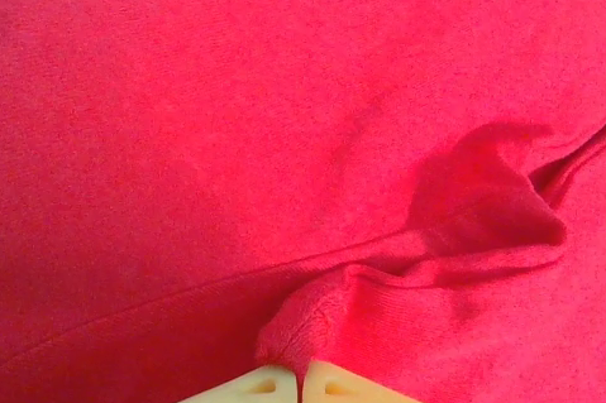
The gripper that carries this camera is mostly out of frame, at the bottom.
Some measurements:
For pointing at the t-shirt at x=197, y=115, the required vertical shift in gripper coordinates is up.
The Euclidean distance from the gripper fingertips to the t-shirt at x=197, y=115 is 62 mm.
